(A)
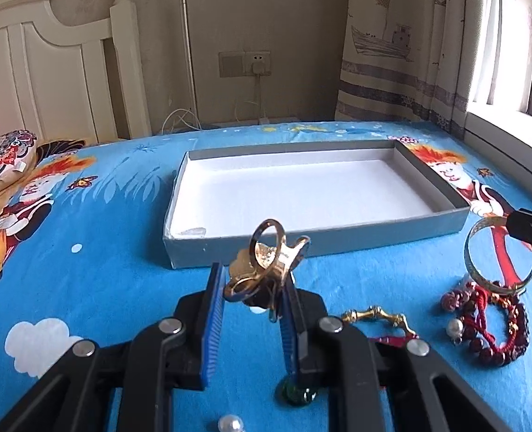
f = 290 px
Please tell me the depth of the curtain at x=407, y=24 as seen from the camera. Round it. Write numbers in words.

Twenty-two inches.

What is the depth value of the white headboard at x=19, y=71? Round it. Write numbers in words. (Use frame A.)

Twenty-five inches.

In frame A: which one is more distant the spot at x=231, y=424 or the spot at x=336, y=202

The spot at x=336, y=202.

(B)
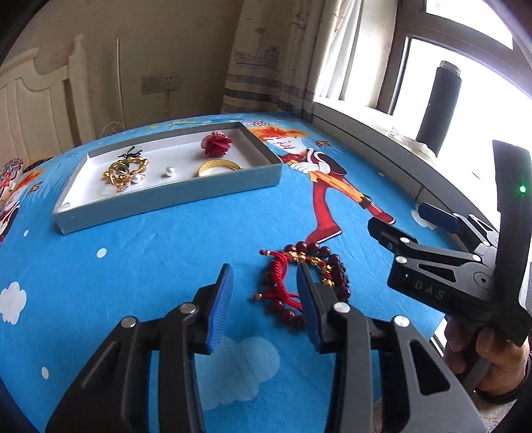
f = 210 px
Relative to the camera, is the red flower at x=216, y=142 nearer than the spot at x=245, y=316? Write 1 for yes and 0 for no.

0

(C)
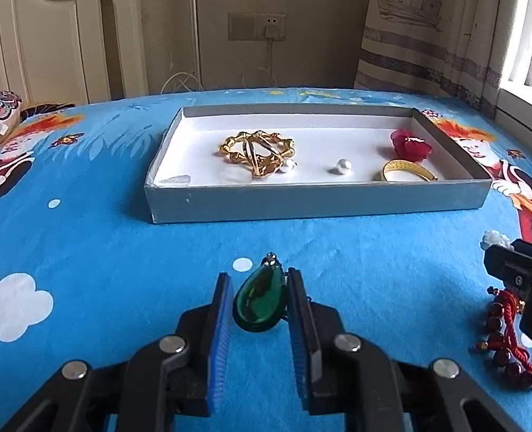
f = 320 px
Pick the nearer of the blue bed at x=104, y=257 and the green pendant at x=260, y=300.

The green pendant.

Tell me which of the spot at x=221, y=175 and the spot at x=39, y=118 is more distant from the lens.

The spot at x=39, y=118.

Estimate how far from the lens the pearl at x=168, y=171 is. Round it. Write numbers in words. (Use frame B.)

Ten inches.

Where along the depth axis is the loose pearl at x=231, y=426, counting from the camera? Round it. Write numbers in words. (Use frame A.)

Five inches.

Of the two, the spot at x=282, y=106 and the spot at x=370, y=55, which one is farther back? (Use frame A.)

The spot at x=282, y=106.

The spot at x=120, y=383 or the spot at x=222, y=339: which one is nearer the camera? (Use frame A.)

The spot at x=120, y=383.

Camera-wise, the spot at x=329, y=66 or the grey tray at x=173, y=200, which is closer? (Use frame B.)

The grey tray at x=173, y=200.

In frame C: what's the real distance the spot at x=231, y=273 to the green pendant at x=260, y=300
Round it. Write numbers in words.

Three inches.

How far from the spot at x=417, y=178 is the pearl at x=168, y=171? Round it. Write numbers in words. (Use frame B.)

Sixteen inches.

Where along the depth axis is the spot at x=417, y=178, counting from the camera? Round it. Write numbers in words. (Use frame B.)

Eleven inches.

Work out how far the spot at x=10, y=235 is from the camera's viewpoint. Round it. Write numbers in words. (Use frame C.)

Nine inches.

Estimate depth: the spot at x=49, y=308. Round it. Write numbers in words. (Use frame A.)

Seven inches.

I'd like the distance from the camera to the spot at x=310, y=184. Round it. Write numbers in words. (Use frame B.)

Eleven inches.

